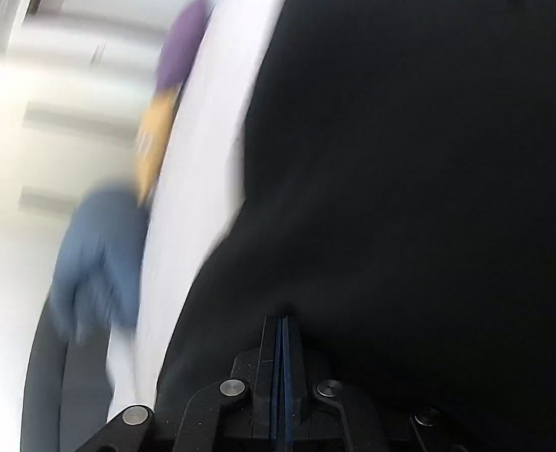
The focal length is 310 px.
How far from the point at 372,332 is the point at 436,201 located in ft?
0.165

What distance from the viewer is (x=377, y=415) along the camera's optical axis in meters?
0.063

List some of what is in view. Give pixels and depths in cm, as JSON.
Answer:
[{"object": "black cloth", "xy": [471, 172], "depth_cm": 8.5}]

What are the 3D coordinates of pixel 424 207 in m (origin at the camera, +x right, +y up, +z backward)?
(0.049, 0.007, -0.097)

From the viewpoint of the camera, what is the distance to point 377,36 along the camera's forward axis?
0.398 ft

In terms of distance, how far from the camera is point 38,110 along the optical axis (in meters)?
2.073

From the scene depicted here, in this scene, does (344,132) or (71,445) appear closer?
(344,132)

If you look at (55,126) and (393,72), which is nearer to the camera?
(393,72)

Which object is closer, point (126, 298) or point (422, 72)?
point (422, 72)

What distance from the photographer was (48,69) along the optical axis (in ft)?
6.381

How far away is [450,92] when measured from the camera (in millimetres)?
93

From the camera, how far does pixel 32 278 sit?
7.849 ft

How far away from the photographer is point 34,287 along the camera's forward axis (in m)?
2.342

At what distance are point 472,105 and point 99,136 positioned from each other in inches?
120.96

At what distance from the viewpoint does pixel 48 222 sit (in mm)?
2694

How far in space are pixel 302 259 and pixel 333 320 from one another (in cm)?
3.1

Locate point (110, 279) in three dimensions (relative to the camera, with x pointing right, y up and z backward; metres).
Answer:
(-0.605, -0.183, -1.013)

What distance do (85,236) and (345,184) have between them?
1.254 metres
